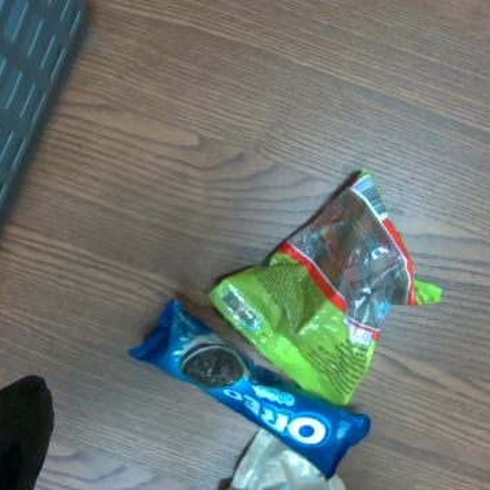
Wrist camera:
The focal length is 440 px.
The horizontal offset in the image from the tool tip to the snack bag at pixel [308, 301] is 0.9 in right.
The left/right gap between the gripper fingers and the blue Oreo pack at pixel [320, 429] measures 1.3 in right.
For the fingertips to be even with the barcode at pixel [365, 189], the arm must advance 10.6 in.
The up/down offset of the blue Oreo pack at pixel [320, 429] from the tool axis, in the gripper's own frame, is 8.1 in down.
The lateral offset of the barcode at pixel [365, 189] from the gripper fingertips is 2.8 in right.
Only counting the approach direction, the blue Oreo pack at pixel [320, 429] is forward of the fingertip plane by 6.9 in.
